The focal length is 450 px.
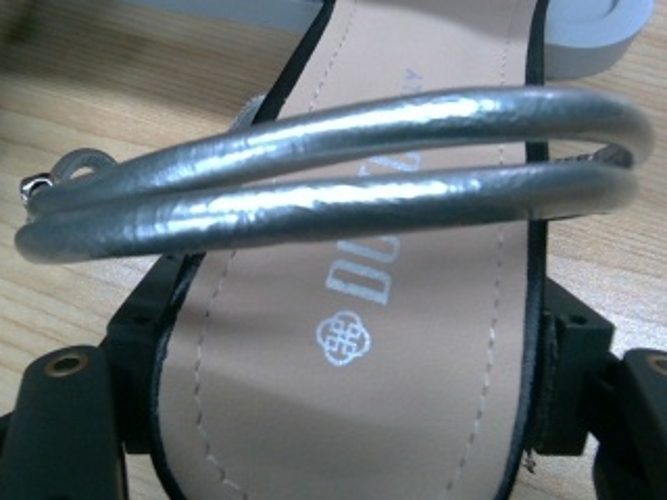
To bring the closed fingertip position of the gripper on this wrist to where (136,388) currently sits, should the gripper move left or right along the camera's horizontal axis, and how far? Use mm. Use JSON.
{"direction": "left", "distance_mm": 27}

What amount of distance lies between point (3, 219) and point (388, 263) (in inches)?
5.05

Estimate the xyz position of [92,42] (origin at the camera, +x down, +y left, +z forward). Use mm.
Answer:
(-74, 86, 155)

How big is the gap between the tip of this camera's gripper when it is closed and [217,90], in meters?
0.076

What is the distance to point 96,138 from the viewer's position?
0.459 feet

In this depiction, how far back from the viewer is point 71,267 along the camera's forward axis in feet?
0.409

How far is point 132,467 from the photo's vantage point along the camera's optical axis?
0.098 m

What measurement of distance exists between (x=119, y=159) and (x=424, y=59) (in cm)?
10.0

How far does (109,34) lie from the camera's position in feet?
0.511

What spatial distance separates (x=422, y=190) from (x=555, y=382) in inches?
1.65

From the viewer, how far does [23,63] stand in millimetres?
153

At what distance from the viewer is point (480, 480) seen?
0.055 meters

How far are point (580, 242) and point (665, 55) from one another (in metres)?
0.070

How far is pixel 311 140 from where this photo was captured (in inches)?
1.70

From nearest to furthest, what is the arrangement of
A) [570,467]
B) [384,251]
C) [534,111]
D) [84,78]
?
[534,111] < [384,251] < [570,467] < [84,78]

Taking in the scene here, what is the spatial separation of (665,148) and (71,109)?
181 mm

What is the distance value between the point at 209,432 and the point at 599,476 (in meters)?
0.057

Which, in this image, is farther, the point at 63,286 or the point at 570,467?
the point at 63,286

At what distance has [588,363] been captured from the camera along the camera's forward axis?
0.219ft

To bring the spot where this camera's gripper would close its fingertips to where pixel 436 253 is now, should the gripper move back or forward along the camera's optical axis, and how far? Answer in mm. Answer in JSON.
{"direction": "back", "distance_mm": 48}

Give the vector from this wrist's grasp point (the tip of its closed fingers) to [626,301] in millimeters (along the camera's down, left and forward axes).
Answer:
(6, -73, 5)

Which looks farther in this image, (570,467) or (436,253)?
(570,467)

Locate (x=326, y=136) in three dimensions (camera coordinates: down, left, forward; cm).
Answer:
(-1.1, 0.1, 4.3)

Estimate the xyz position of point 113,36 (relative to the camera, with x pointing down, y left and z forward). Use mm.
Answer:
(-76, 79, 155)

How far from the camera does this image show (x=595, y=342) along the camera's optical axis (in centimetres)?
6.6

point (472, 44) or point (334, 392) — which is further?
point (472, 44)

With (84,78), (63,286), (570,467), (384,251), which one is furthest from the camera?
(84,78)
